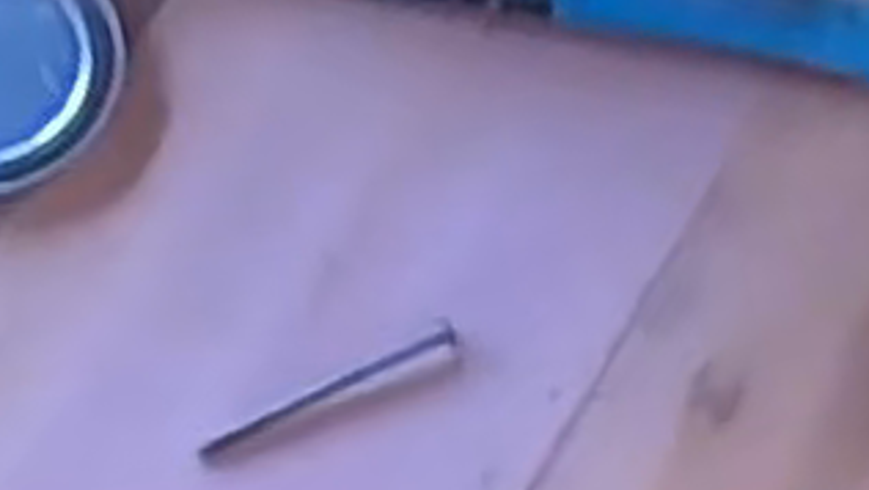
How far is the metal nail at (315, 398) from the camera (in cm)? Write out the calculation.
Edge pixels: (201, 463), (460, 337)
Physical span ≈ 7.4 cm
Span in pixels = √((460 − 201)² + (463 − 337)²) = 288 px
Focal length ≈ 2100 px
Distance from the camera = focal length × physical span / span in pixels = 2100 × 7.4 / 288 = 54.0 cm
